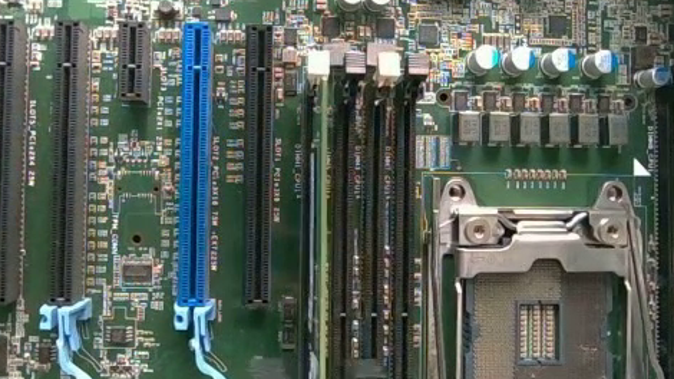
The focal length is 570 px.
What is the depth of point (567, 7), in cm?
19.8
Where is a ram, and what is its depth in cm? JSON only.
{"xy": [324, 246], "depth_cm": 18.0}
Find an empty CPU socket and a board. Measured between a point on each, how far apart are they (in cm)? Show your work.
Empty CPU socket: at (535, 317), depth ≈ 19.1 cm
Board: at (151, 102), depth ≈ 18.9 cm
Offset in the image plane ≈ 14.9 cm
Depth offset = 19.1 - 18.9 = 0.2 cm
Straight-line distance = √(offset in the image plane² + depth offset²) = √(14.9² + 0.2²) = 14.9 cm
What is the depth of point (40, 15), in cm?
18.9
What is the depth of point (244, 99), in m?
0.190
